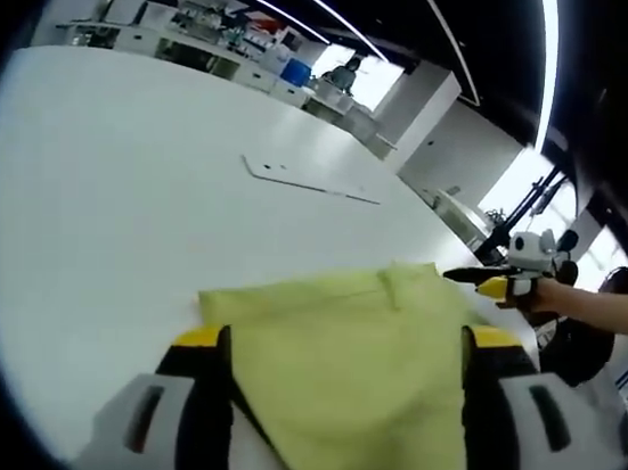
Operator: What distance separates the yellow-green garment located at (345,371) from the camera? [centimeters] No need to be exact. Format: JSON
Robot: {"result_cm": 14}
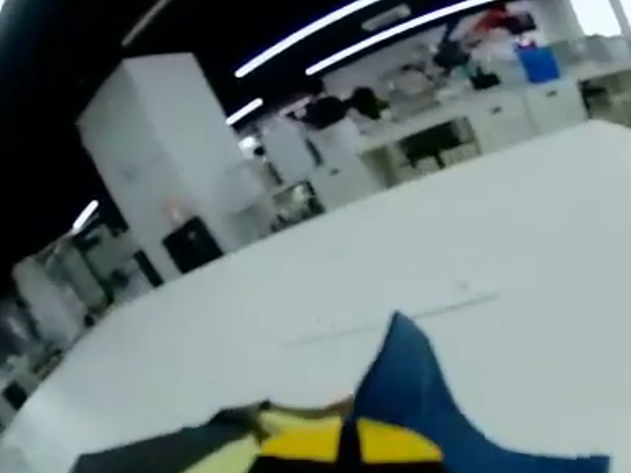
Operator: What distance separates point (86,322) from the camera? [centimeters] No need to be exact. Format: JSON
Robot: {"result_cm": 494}
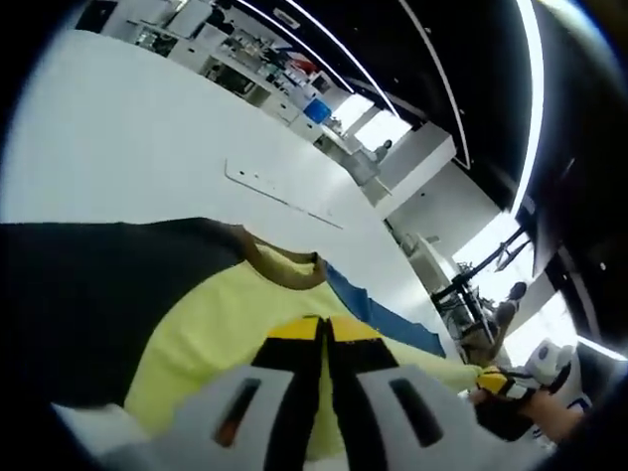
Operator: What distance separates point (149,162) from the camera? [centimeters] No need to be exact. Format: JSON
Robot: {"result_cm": 19}
